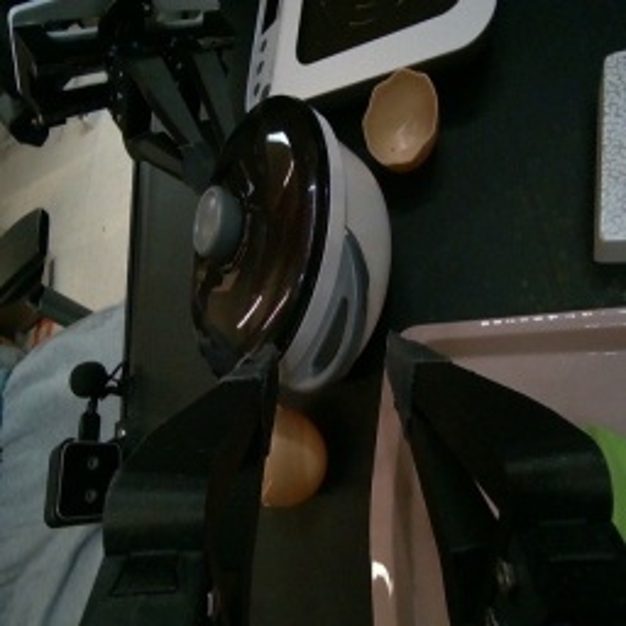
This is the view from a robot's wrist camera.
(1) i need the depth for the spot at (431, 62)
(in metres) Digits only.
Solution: 0.215
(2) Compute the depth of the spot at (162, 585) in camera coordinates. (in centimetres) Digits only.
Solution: 6.7
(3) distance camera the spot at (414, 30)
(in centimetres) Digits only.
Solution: 22.2
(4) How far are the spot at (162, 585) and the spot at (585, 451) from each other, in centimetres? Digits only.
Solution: 8.1
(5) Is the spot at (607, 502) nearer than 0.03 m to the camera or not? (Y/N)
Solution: N.
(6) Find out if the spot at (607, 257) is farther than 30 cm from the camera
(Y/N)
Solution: N.
